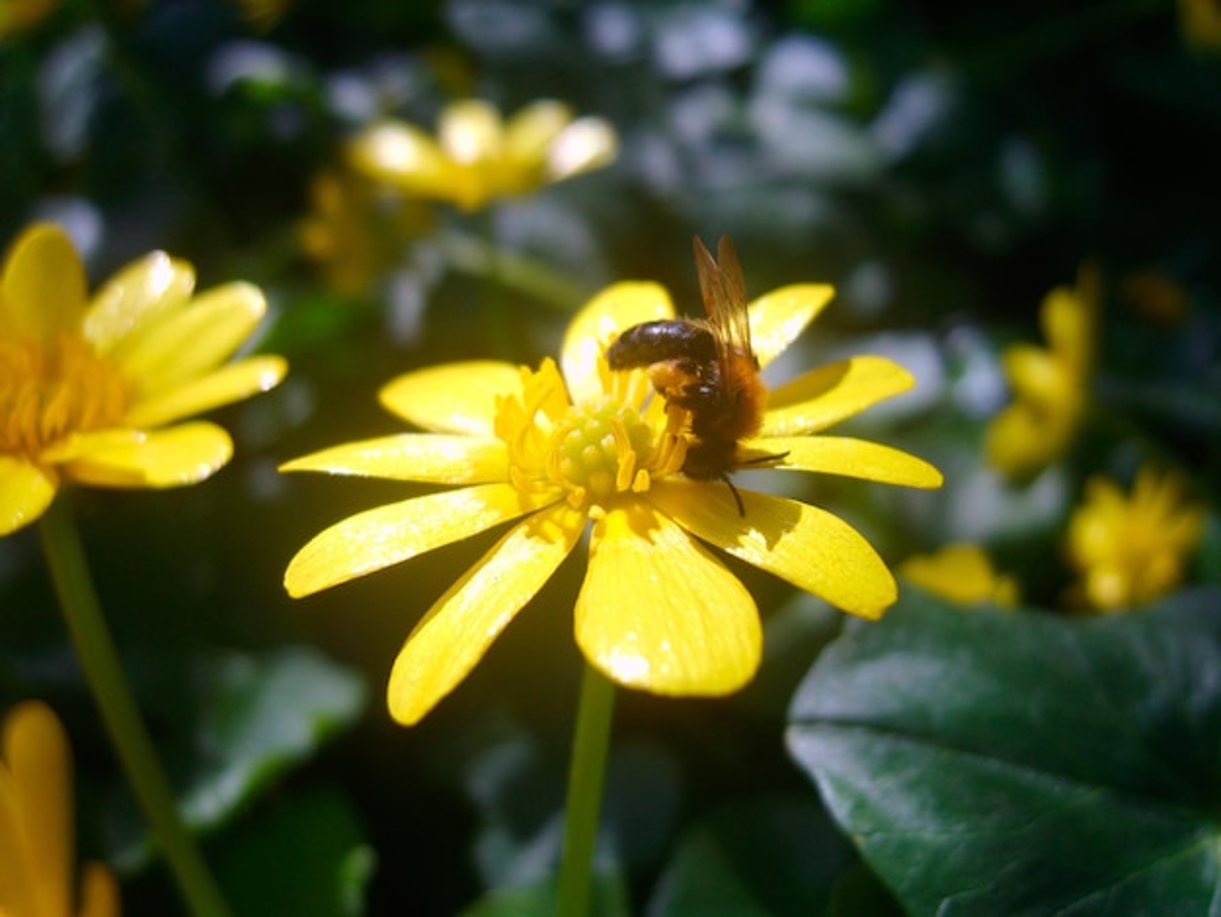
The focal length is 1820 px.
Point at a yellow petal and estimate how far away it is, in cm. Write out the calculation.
Position in the image: (400, 533)
Edge pixels: (285, 574), (552, 498)
Apparent size = sqrt((552 - 285)**2 + (574 - 498)**2) = 278 px
True size ~ 1.2 cm
Distance from the camera = focal length * true size / apparent size = 1820 * 1.2 / 278 = 7.9 cm
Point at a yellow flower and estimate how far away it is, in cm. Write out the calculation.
Position in the image: (625, 506)
Edge pixels: (291, 564), (935, 471)
Apparent size = sqrt((935 - 291)**2 + (564 - 471)**2) = 651 px
True size ~ 3.0 cm
Distance from the camera = focal length * true size / apparent size = 1820 * 3.0 / 651 = 8.4 cm
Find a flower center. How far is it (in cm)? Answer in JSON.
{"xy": [582, 443], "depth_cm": 8.7}
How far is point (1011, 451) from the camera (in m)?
0.13
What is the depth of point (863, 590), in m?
0.08
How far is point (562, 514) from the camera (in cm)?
8.4
